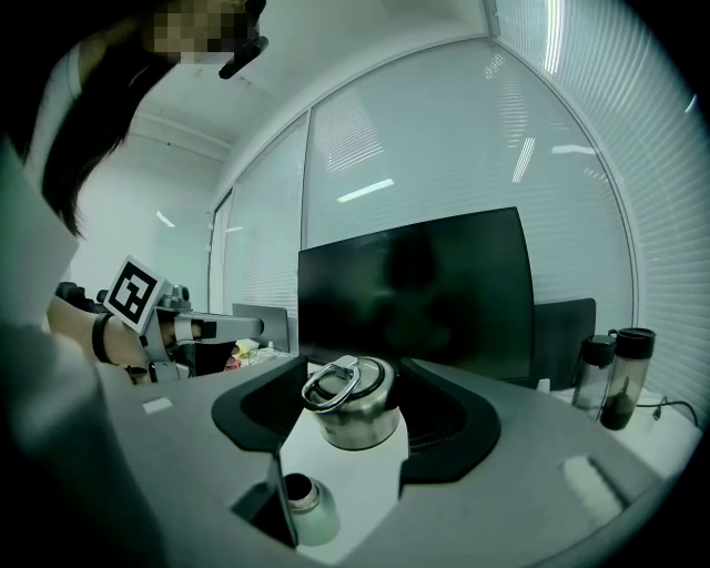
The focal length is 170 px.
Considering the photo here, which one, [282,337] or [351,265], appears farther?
[282,337]

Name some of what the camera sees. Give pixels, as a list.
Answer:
- lid (365, 376)

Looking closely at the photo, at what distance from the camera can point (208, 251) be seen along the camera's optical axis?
1.895m

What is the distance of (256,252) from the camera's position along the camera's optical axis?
103.0cm

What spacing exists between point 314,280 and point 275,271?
50.9 cm

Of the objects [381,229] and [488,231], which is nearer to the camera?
[488,231]

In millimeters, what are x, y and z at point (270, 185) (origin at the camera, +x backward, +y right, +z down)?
(-1024, -607, -653)

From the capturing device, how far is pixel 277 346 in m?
0.786

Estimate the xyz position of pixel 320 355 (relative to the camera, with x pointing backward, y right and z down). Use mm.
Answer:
(-461, -105, 231)

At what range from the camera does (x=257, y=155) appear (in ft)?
4.016

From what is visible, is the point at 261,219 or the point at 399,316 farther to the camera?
the point at 261,219

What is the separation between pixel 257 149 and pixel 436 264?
1911 millimetres

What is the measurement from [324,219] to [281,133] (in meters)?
1.081

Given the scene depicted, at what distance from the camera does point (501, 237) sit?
261 millimetres

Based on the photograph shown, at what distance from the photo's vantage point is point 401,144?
521 millimetres

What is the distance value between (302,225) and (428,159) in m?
0.607

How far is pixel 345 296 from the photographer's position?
43.4cm

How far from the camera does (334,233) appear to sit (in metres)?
0.670
